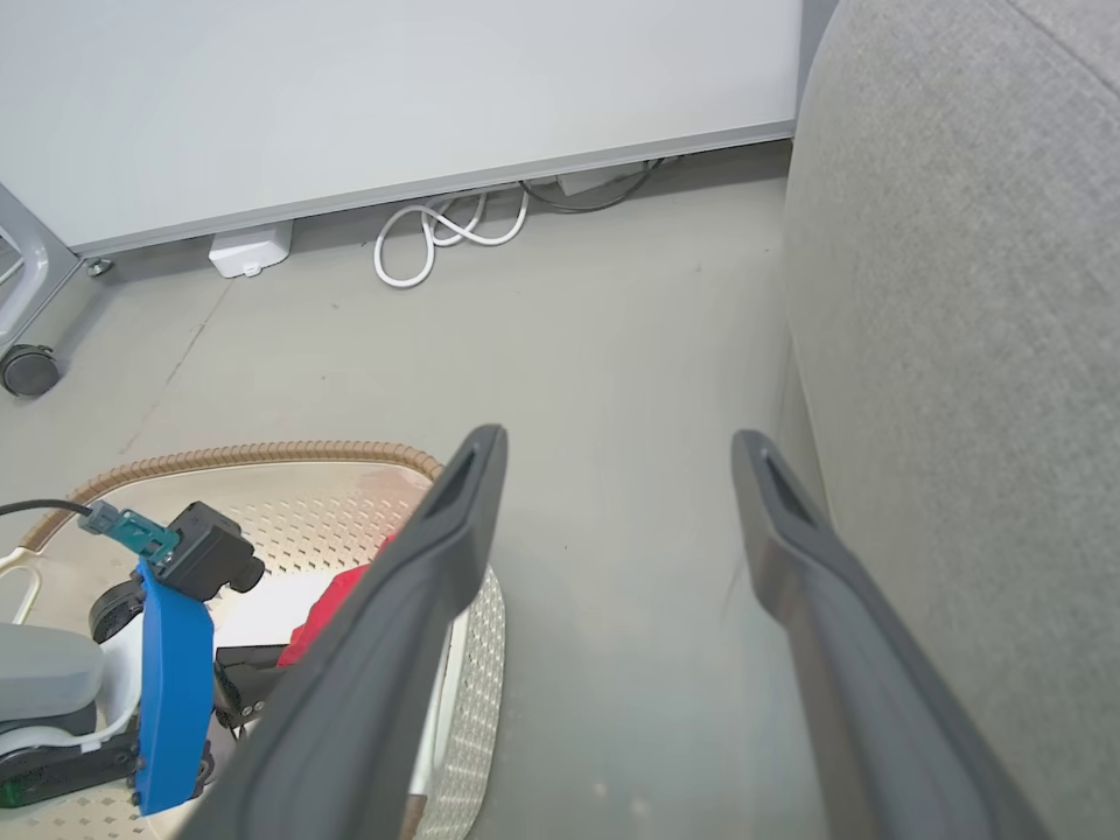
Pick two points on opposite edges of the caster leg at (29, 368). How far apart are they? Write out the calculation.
Actual size ≈ 6.5 cm
Opposite edges: (8, 390), (49, 349)
Size in the image = √((49 - 8)² + (390 - 349)²) = 58 px
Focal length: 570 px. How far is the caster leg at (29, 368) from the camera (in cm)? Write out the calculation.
Depth = focal length × actual size / size in the image = 570 × 6.5 / 58 = 63.9 cm
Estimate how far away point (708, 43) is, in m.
0.55
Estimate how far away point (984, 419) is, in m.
0.15
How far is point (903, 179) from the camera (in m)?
0.19
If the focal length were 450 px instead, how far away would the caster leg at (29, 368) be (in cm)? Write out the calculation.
Depth = focal length × actual size / size in the image = 450 × 6.5 / 58 = 50.4 cm
